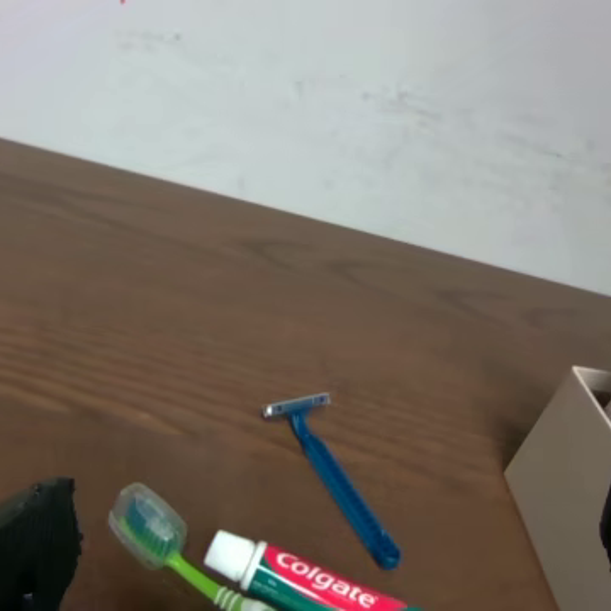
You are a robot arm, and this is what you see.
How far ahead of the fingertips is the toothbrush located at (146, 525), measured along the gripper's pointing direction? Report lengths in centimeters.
10.7 cm
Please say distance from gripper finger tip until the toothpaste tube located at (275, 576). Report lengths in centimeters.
17.1 cm
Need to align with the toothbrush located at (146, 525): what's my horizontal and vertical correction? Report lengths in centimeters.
left by 8.2 cm, down by 12.5 cm
